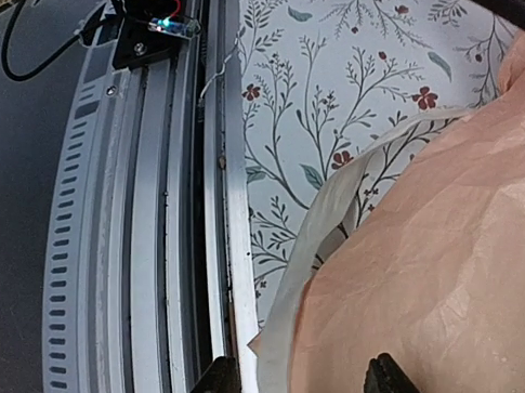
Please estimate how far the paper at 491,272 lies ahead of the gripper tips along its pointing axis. 2.2 centimeters.
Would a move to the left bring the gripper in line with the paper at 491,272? Nope.
